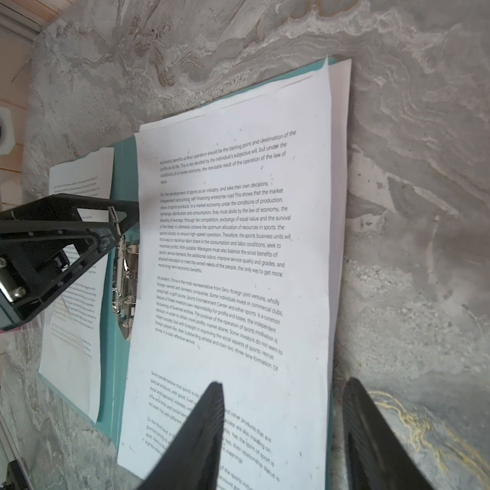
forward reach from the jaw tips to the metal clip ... 7.1 inches.
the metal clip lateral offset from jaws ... Left 6.0 inches.
